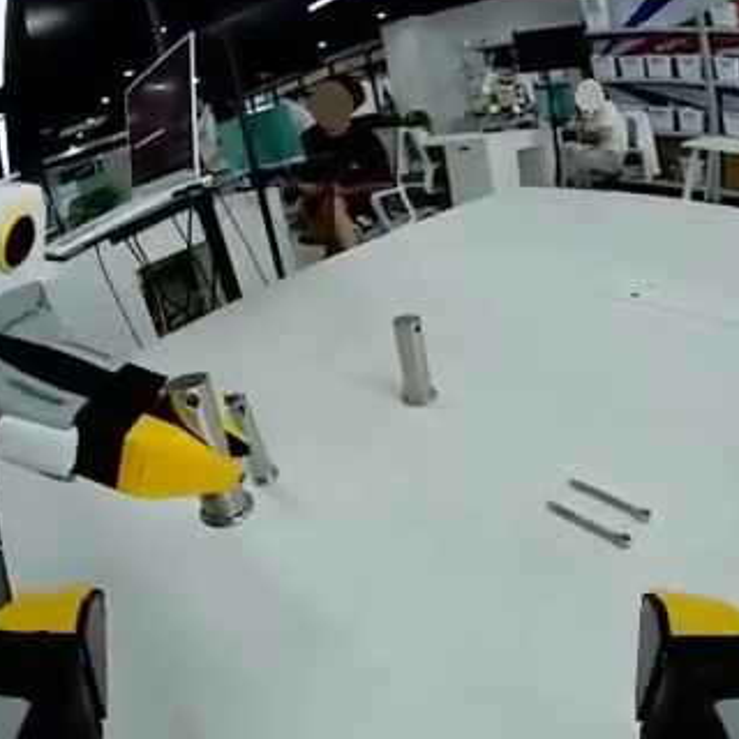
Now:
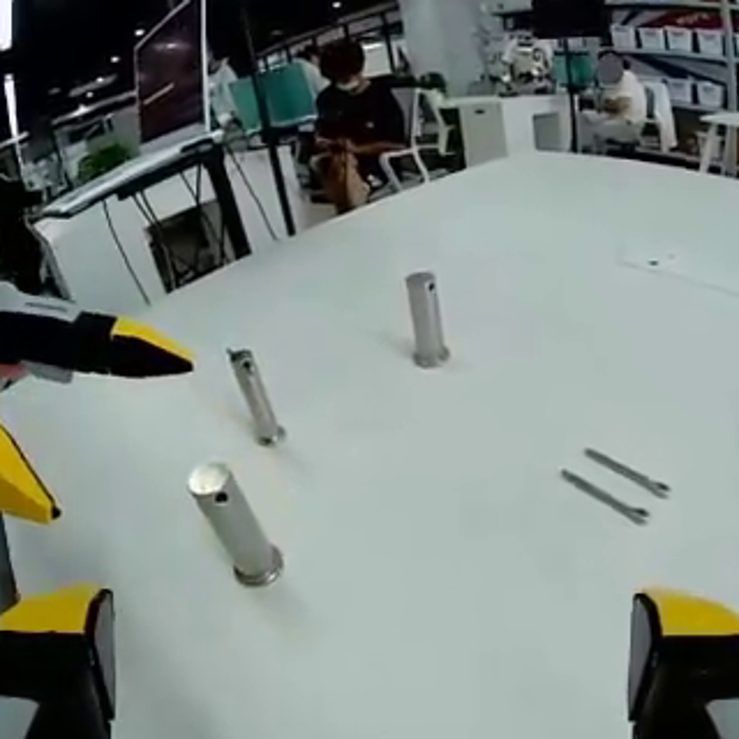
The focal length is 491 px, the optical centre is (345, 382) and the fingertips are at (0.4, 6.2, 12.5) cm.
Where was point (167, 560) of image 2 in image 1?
[165, 596]
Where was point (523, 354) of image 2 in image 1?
[508, 390]
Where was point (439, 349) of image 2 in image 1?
[427, 390]
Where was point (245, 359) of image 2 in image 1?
[240, 402]
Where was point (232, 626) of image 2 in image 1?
[229, 658]
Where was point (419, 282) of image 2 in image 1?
[405, 324]
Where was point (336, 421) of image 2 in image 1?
[327, 461]
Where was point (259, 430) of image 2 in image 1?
[254, 470]
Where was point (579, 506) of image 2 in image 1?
[565, 535]
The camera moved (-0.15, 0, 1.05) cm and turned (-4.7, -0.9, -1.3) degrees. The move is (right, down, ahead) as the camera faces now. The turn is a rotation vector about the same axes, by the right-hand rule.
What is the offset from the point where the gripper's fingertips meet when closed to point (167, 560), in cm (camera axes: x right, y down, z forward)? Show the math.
In image 1: (165, 596)
Lens distortion: too large to triangulate
Estimated depth ≈ 23.9 cm
Right of the camera ≈ -9.6 cm
Down from the camera ≈ 9.6 cm
Offset = (right, down, depth) - fingertips = (-9.6, 9.6, 23.9) - (0.4, 6.2, 12.5) = (-10.0, 3.4, 11.4) cm
Between the fingers? no
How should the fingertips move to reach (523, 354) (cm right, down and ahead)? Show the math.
In image 1: (508, 390)
Lens distortion: small
Without the rotation = (508, 390) rotated by (4.7, 0.9, 1.3) degrees = (517, 353)
Shift in x = 517 - 523 = -6 px, too small to triangulate
Estimated depth ≈ 33.0 cm
Right of the camera ≈ 12.5 cm
Down from the camera ≈ -2.0 cm
Offset = (right, down, depth) - fingertips = (12.5, -2.0, 33.0) - (0.4, 6.2, 12.5) = (12.1, -8.2, 20.5) cm
Between the fingers? no
